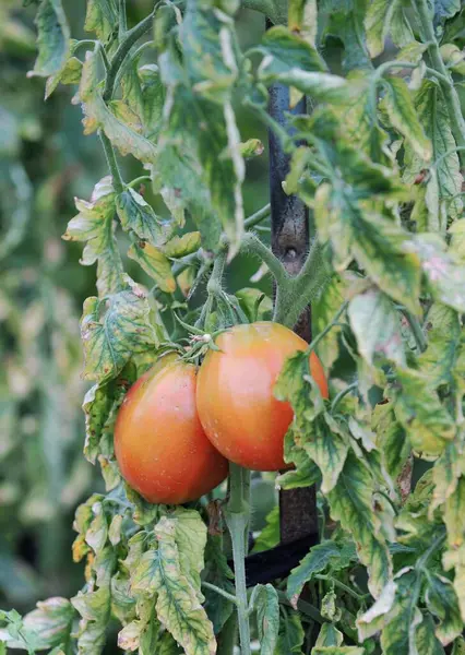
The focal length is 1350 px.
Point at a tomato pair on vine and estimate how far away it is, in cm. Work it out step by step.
Pixel: (209, 415)
Opposite edges: (126, 478), (305, 343)
Size in pixels = √((305 - 126)² + (478 - 343)²) = 224 px
Real size ≈ 12.5 cm
Distance from the camera = focal length · real size / size in pixels = 1350 · 12.5 / 224 = 75.3 cm
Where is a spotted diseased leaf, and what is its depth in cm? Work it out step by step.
Pixel: (202, 157)
Opposite edges: (169, 52), (230, 253)
Size in pixels = √((230 - 169)² + (253 - 52)²) = 210 px
Real size ≈ 9.4 cm
Distance from the camera = focal length · real size / size in pixels = 1350 · 9.4 / 210 = 60.4 cm
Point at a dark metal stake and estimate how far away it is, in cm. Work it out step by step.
Pixel: (291, 258)
Opposite edges: (278, 84), (301, 536)
Size in pixels = √((301 - 278)² + (536 - 84)²) = 453 px
Real size ≈ 27.8 cm
Distance from the camera = focal length · real size / size in pixels = 1350 · 27.8 / 453 = 82.8 cm
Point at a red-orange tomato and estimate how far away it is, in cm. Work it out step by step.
Pixel: (250, 393)
Opposite edges: (240, 464), (259, 322)
Size in pixels = √((259 - 240)² + (464 - 322)²) = 143 px
Real size ≈ 7.7 cm
Distance from the camera = focal length · real size / size in pixels = 1350 · 7.7 / 143 = 72.7 cm
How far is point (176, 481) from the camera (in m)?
0.762
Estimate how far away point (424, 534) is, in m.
0.688
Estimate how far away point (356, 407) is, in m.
0.692
